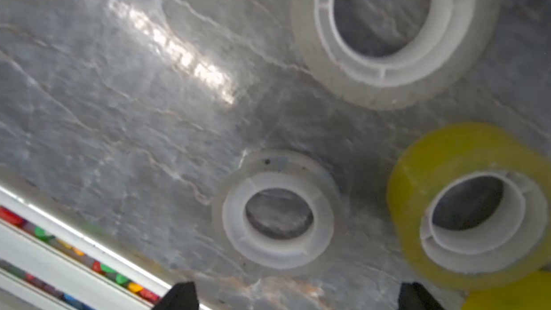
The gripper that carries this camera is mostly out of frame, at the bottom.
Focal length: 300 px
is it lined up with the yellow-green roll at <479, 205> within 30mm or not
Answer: nope
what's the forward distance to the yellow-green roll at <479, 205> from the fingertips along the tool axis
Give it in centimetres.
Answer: 2.3
